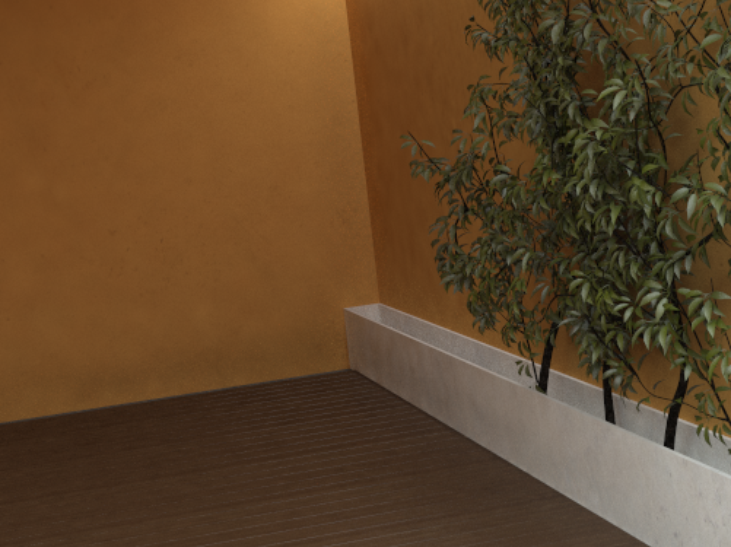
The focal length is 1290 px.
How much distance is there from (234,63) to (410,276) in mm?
1792

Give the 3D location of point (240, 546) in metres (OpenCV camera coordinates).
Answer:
(-0.50, 1.08, 5.21)

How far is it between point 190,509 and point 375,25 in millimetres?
3402

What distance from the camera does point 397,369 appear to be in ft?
24.8

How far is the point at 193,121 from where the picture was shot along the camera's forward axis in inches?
322

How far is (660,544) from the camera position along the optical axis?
4729mm

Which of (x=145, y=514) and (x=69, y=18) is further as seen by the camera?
(x=69, y=18)

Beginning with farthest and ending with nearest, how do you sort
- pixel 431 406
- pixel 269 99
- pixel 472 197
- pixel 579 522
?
pixel 269 99 > pixel 431 406 > pixel 472 197 > pixel 579 522

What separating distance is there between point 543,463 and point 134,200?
3.55m

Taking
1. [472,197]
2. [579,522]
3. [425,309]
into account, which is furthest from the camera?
[425,309]

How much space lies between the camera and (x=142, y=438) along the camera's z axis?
7.19 metres

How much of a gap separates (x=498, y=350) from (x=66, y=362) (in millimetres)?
2949

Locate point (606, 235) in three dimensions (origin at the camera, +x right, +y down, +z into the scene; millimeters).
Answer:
(839, -137, 4622)

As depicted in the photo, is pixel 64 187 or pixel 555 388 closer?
pixel 555 388

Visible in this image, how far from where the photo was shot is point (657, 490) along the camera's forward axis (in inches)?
184

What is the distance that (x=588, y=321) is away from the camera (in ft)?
15.9

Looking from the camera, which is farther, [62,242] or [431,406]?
[62,242]

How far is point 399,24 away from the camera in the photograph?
24.3ft

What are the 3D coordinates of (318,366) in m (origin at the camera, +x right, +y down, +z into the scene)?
(-0.31, 0.61, 8.57)

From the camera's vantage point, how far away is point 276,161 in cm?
836

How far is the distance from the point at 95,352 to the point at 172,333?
19.9 inches

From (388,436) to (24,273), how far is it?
2.71 meters

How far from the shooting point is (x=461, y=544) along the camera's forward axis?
4991 mm
